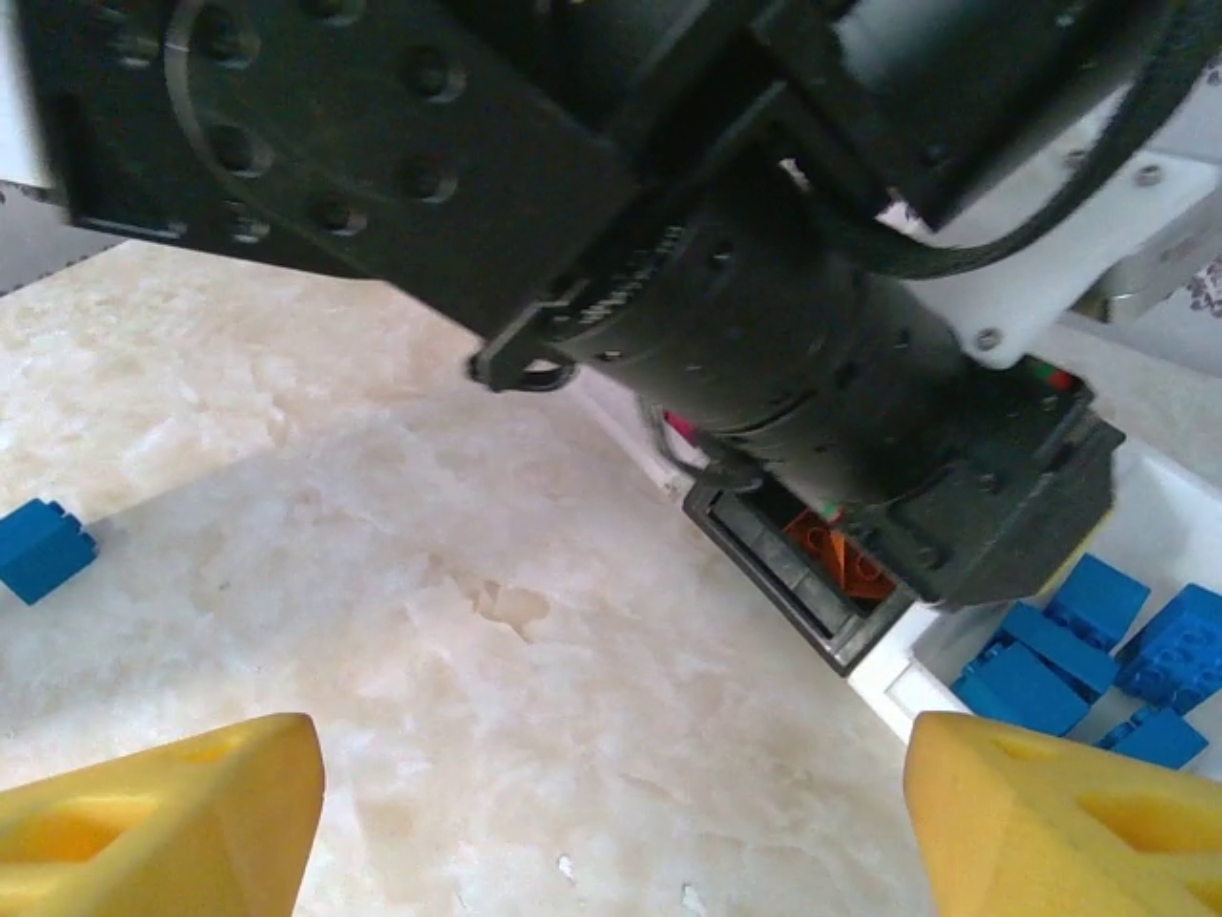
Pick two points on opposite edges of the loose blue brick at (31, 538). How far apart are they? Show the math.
Real size ≈ 4.4 cm
Edges: (12, 512), (63, 581)
Size in the image = √((63 − 12)² + (581 − 512)²) = 86 px
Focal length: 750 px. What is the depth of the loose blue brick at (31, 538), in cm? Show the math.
Distance from the camera = focal length × real size / size in the image = 750 × 4.4 / 86 = 38.4 cm
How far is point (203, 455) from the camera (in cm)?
46.4
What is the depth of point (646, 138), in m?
0.10
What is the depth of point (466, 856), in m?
0.31
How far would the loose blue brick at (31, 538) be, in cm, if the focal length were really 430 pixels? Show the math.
Distance from the camera = focal length × real size / size in the image = 430 × 4.4 / 86 = 22.0 cm
